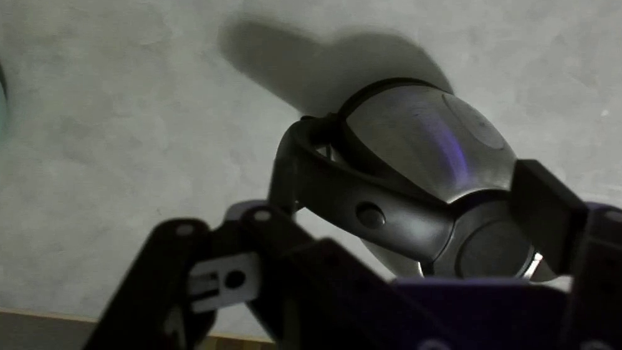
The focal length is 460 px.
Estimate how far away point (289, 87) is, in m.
0.489
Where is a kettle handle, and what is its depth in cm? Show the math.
Pixel: (398, 218)
Edge pixels: (277, 151), (453, 216)
Apparent span = sqrt((453 - 277)**2 + (216 - 151)**2) = 188 px
True span ~ 12.7 cm
Distance = focal length * true span / apparent span = 460 * 12.7 / 188 = 31.1 cm
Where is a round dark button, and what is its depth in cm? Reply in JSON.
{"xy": [368, 211], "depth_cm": 28.4}
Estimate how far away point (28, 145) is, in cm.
48.4
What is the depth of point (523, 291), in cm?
9.4
